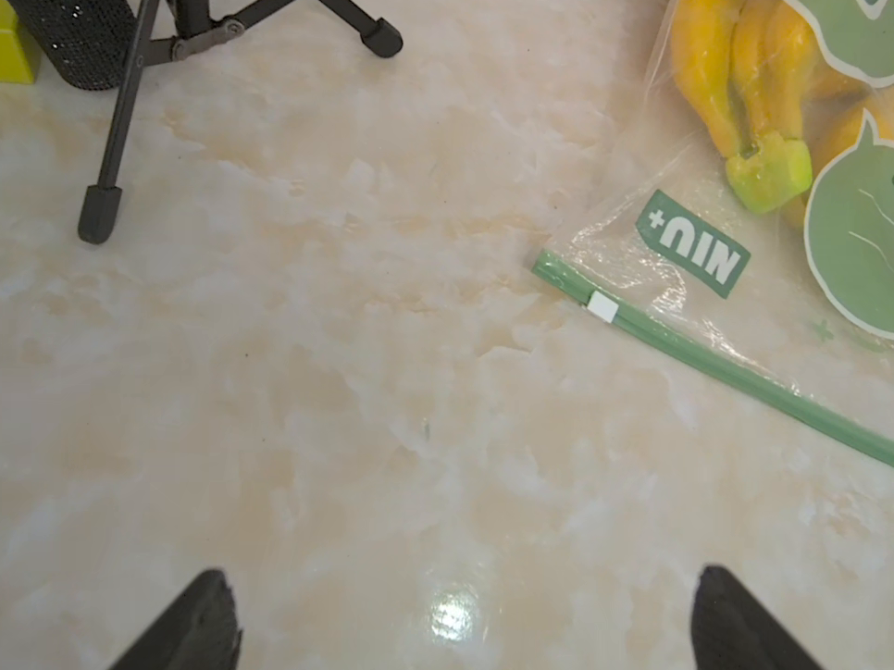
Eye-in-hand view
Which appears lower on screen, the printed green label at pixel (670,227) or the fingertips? the fingertips
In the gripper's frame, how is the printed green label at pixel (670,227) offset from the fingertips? 99 mm right, 38 mm down and 212 mm forward
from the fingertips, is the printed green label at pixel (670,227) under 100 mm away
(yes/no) no
